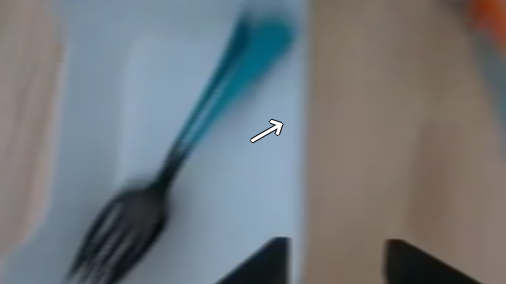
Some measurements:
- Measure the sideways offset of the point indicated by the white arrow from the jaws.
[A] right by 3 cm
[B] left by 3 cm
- B
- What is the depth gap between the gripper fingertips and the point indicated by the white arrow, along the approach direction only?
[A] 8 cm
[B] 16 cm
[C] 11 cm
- B
